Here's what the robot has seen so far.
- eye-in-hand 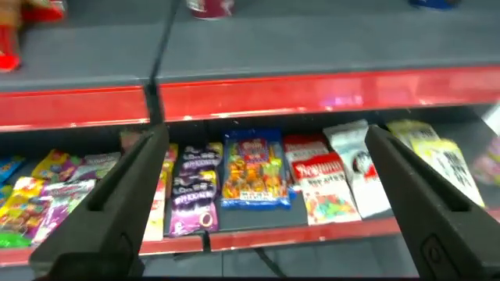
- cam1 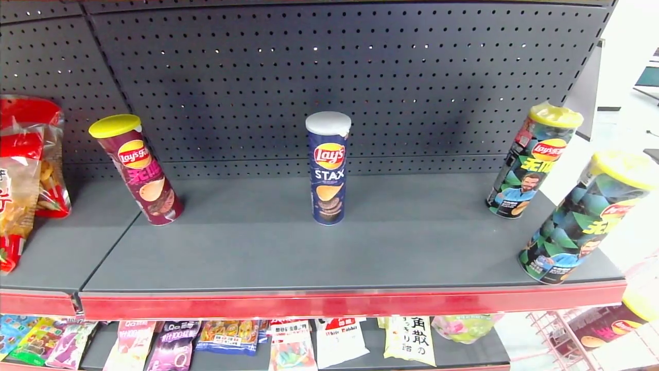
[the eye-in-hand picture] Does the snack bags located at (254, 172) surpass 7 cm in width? yep
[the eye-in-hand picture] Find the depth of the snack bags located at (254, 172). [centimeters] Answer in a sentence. Measured from the camera, the snack bags located at (254, 172) is 62.8 cm away.
